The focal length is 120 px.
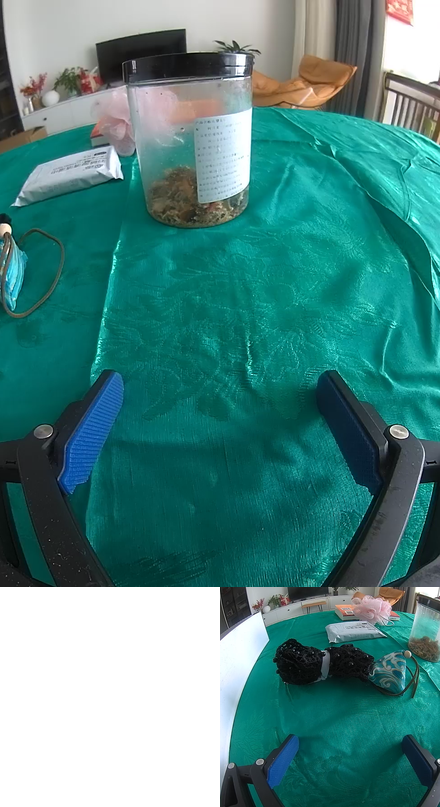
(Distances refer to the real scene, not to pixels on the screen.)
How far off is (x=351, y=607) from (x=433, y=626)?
1.054ft

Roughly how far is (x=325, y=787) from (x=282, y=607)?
298.3cm

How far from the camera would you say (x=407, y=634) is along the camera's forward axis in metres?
0.245

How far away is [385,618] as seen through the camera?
256 millimetres

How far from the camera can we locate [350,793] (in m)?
0.079

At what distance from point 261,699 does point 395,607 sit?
295.0cm

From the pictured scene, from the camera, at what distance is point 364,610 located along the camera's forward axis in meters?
0.255

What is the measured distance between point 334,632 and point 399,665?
0.162m

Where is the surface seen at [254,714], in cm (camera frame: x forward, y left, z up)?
(14.6, 10.6, -2.2)

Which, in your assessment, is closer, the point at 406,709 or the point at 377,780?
the point at 377,780

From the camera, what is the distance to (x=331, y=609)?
2187mm

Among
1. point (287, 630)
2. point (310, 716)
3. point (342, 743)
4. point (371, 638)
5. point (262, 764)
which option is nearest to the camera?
point (262, 764)

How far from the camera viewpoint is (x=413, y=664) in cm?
16.7

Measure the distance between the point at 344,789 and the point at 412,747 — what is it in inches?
2.67

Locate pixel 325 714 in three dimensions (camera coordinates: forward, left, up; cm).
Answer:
(13.1, 0.5, -1.9)

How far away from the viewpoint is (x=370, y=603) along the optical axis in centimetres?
23.4

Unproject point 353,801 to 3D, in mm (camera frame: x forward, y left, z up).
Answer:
(74, -16, -88)

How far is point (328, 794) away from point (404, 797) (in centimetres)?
6.7

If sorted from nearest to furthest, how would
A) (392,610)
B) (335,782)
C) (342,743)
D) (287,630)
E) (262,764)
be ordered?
(262,764) < (335,782) < (342,743) < (287,630) < (392,610)

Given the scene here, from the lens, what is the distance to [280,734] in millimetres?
124

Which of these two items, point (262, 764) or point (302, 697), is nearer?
point (262, 764)

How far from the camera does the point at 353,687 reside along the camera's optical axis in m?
0.149
